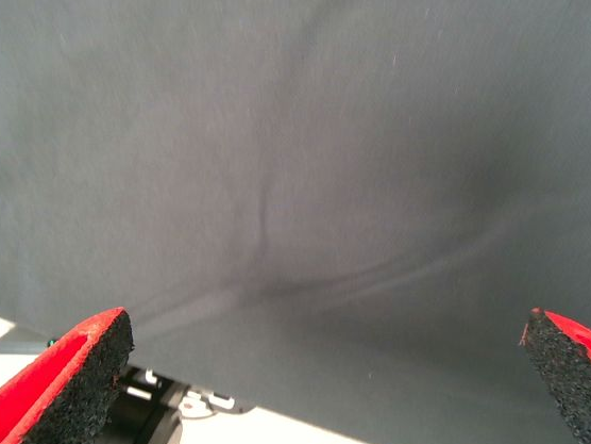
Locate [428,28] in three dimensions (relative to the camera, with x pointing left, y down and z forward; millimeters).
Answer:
(-40, -58, 124)

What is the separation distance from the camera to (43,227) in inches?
6.67

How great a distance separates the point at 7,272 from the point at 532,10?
222 mm

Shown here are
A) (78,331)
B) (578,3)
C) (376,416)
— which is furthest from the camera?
(376,416)

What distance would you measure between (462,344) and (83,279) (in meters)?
0.159

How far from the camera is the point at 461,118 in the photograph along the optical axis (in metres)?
0.131

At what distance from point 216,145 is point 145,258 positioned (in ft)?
0.189

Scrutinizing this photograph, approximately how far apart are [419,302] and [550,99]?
81 mm

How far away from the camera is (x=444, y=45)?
12.5 cm

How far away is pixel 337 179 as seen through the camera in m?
0.144

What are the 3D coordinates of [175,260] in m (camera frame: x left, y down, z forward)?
(0.048, 0.016, 0.165)

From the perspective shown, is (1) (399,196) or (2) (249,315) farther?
(2) (249,315)

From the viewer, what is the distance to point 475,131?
132 mm

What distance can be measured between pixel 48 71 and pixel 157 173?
0.052 metres

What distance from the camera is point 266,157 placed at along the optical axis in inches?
5.72

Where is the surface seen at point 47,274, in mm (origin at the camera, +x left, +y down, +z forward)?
(109, 23, 177)

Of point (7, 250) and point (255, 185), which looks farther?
point (7, 250)

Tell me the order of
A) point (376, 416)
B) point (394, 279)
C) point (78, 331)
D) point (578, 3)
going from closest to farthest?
point (78, 331) < point (578, 3) < point (394, 279) < point (376, 416)

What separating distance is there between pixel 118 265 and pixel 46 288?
0.040m

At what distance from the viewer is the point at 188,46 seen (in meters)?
0.136

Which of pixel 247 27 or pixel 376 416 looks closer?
pixel 247 27

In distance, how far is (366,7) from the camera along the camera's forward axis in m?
0.125

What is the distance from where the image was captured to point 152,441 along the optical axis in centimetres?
43.5
